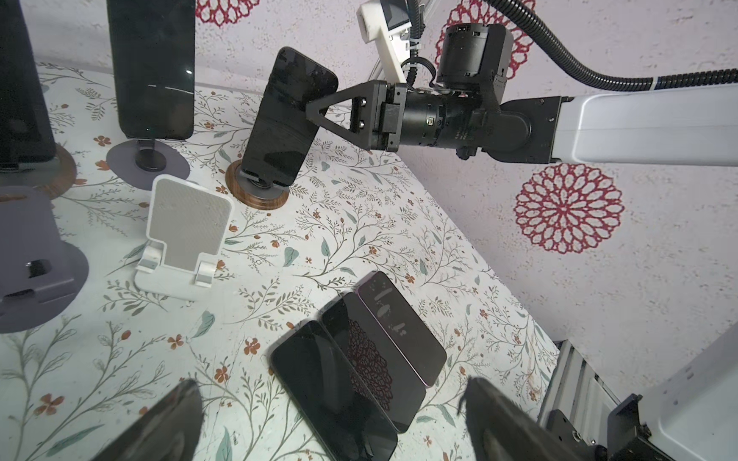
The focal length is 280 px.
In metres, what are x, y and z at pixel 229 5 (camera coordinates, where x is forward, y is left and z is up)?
(0.463, 0.238, 0.360)

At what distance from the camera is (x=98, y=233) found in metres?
0.250

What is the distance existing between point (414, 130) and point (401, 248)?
0.753ft

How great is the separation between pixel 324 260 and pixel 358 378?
0.490ft

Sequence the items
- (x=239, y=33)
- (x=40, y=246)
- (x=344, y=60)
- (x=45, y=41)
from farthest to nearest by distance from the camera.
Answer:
(x=344, y=60) > (x=239, y=33) > (x=45, y=41) > (x=40, y=246)

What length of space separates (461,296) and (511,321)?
12.5 centimetres

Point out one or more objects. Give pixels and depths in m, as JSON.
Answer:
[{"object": "phone", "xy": [280, 126], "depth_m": 0.327}]

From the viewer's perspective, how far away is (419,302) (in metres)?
0.457

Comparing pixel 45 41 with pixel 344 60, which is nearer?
pixel 45 41

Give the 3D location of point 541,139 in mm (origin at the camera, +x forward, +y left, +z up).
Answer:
(297, -165, 82)

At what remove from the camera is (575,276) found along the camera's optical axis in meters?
0.630

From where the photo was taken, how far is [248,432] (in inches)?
9.13

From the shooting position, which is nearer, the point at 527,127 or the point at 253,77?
the point at 527,127

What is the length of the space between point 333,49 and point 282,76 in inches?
17.27

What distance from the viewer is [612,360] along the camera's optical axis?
61.6 centimetres

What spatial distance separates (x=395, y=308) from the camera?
40.5cm

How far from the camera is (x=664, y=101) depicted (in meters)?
0.258

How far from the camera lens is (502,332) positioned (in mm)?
534
